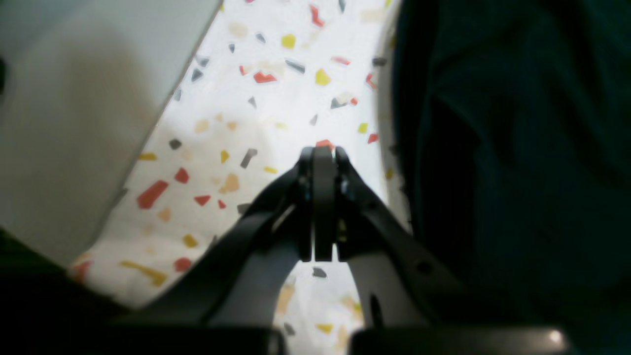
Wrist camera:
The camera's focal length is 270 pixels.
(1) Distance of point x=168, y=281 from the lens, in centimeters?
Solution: 15.6 cm.
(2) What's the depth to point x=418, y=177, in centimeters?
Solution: 17.1 cm.
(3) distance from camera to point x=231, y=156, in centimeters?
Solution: 17.8 cm.
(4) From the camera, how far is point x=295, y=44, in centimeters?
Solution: 19.0 cm.
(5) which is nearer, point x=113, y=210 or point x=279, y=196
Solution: Point x=279, y=196.
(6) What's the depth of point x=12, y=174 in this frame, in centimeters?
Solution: 18.3 cm.
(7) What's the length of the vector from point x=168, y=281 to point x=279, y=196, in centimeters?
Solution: 11.4 cm.
